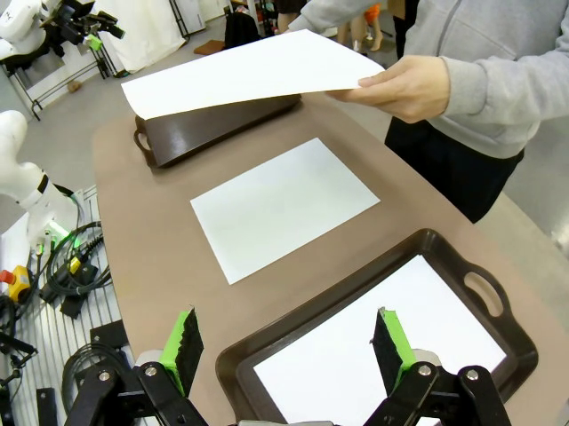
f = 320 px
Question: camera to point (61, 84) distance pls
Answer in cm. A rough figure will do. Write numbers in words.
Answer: three hundred thirteen centimetres

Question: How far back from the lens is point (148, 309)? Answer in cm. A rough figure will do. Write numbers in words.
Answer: forty-nine centimetres

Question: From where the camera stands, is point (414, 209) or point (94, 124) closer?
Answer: point (414, 209)

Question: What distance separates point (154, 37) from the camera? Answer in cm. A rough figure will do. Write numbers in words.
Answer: three hundred five centimetres

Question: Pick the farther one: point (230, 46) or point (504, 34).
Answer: point (230, 46)

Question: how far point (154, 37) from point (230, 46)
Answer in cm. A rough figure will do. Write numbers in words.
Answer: one hundred ten centimetres

